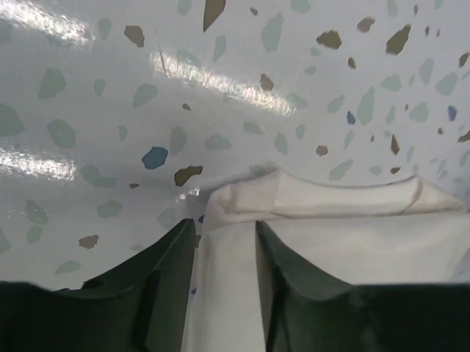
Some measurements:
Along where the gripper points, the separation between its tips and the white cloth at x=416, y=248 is 3.2 centimetres.
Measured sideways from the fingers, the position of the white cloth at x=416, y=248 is 15.6 centimetres to the right.
